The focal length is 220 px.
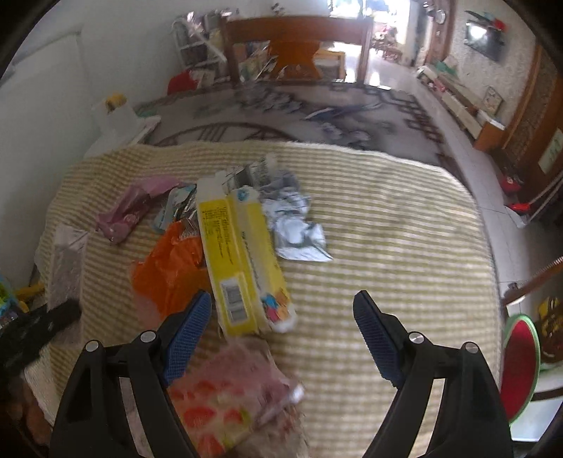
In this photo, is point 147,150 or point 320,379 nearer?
point 320,379

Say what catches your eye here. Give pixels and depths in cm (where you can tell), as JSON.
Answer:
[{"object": "wooden chair", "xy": [299, 46]}, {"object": "silver foil wrapper", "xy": [299, 233], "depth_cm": 18.3}, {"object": "yellow box", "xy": [239, 257], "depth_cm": 15.6}, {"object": "orange wrapper", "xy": [169, 268], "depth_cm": 16.2}, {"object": "pink patterned wrapper", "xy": [225, 398], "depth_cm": 11.3}]

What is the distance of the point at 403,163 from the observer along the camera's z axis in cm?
27.2

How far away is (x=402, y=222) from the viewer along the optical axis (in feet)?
0.734

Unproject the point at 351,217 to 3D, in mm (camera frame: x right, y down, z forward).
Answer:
(78, -23, 234)

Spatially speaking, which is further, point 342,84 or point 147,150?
point 342,84

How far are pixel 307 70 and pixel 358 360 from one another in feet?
2.143

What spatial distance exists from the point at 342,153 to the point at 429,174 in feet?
0.455

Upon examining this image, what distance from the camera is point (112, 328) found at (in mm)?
183

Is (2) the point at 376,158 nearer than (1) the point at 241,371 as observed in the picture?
No

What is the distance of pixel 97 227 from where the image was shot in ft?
0.698

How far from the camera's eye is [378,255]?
0.208m

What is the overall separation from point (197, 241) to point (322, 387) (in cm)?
16.5

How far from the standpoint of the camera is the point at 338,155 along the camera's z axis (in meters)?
0.283

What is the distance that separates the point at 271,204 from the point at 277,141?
0.183m

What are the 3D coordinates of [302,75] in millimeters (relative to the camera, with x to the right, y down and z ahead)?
(57, -450, 477)

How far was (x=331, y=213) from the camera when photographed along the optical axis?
0.238 meters

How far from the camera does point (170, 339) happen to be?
0.070 m
